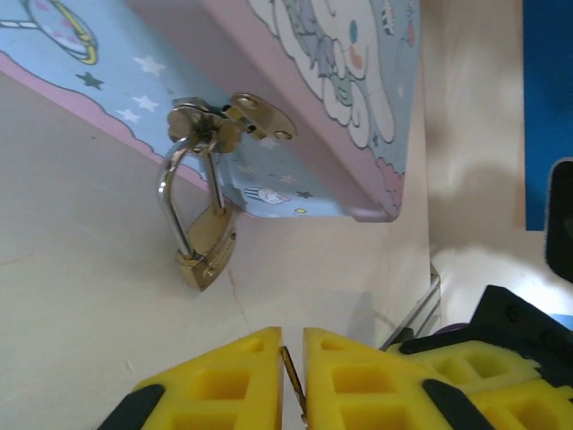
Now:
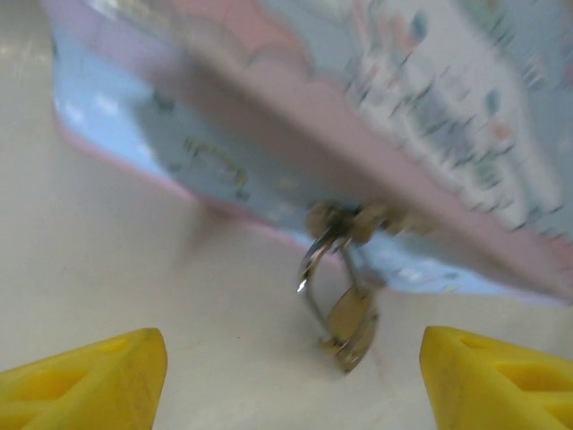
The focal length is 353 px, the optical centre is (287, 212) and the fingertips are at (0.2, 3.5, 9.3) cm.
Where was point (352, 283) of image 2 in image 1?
[213, 198]
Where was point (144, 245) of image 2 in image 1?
out of view
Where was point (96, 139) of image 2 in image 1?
out of view
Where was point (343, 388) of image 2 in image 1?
[198, 303]
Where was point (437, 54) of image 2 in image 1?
out of view
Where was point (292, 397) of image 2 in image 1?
[146, 313]
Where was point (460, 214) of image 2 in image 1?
[322, 121]
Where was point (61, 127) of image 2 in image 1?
out of view
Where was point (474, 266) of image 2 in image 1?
[325, 183]
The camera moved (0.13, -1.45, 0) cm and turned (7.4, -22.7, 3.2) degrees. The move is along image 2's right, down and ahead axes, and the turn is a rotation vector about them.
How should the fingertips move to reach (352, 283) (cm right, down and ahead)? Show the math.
In image 1: (213, 198)
Lens distortion: small
Corrected for the turn = (213, 198) rotated by (-7.4, 22.7, -3.2) degrees = (355, 244)
Parallax in y = 244 - 283 = -39 px
Pixels from centre = 244 - 212 = 32 px
Depth = (focal length * move down - pixels from centre * move ahead) / parallax = (353 * (-1.45) - 32 * 0) / (-39) = (-511.85 - 0) / (-39) = -511.85 / (-39) = 13.1 cm
Right of the camera = (x - centre x) * depth / focal length = (352 - 287) * 13.1 / 353 = 2.4 cm
Down from the camera = (y - centre y) * depth / focal length = (283 - 212) * 13.1 / 353 = 2.6 cm
Offset = (right, down, depth) - fingertips = (2.4, 2.6, 13.1) - (0.2, 3.5, 9.3) = (2.2, -0.9, 3.8) cm
Between the fingers? no
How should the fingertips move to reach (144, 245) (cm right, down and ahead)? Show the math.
In image 1: out of view, so can't triangulate
Estimated depth ≈ 11.4 cm
Right of the camera = (x - centre x) * depth / focal length = (144 - 287) * 11.4 / 353 = -4.6 cm
Down from the camera = (y - centre y) * depth / focal length = (245 - 212) * 11.4 / 353 = 1.1 cm
Offset = (right, down, depth) - fingertips = (-4.6, 1.1, 11.4) - (0.2, 3.5, 9.3) = (-4.8, -2.4, 2.1) cm
Between the fingers? no
